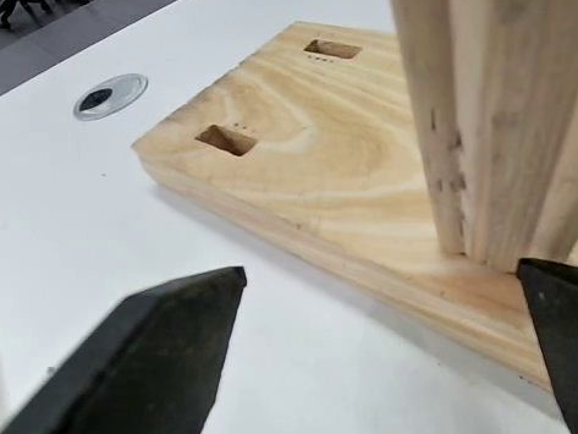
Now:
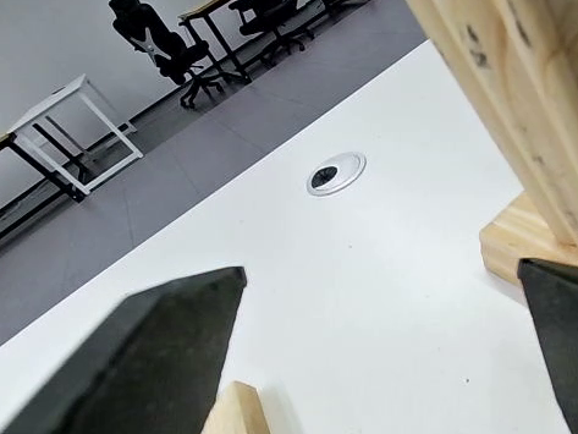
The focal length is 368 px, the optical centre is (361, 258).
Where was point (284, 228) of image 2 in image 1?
[35, 156]
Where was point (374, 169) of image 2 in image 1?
[153, 93]
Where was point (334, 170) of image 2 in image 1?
[108, 93]
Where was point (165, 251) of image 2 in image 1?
out of view
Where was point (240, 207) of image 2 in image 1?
out of view
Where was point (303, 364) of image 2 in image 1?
[16, 304]
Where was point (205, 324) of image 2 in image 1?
on the gripper
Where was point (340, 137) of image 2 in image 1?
[127, 57]
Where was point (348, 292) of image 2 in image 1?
[89, 224]
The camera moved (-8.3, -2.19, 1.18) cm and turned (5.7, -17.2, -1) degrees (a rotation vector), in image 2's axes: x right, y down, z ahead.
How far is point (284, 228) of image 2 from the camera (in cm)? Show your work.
Match in image 1: (35, 156)
Lens distortion: small
Corrected for the turn = (35, 156) rotated by (-5.7, 17.2, 1) degrees = (200, 205)
Shift in x = 200 − 284 = -84 px
Pixels from centre = 200 − 361 = -161 px
Depth = (focal length × move right − pixels from centre × move ahead) ÷ shift = (368 × (-8.3) − (-161) × 1.18) ÷ (-84) = (-3054.4 − (-189.98)) ÷ (-84) = -2864.42 ÷ (-84) = 34.1 cm
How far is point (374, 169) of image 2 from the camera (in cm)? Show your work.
Match in image 1: (153, 93)
Lens distortion: small
Corrected for the turn = (153, 93) rotated by (-5.7, 17.2, 1) degrees = (288, 148)
Shift in x = 288 − 374 = -86 px
Pixels from centre = 288 − 361 = -73 px
Depth = (focal length × move right − pixels from centre × move ahead) ÷ shift = (368 × (-8.3) − (-73) × 1.18) ÷ (-86) = (-3054.4 − (-86.14)) ÷ (-86) = -2968.26 ÷ (-86) = 34.5 cm
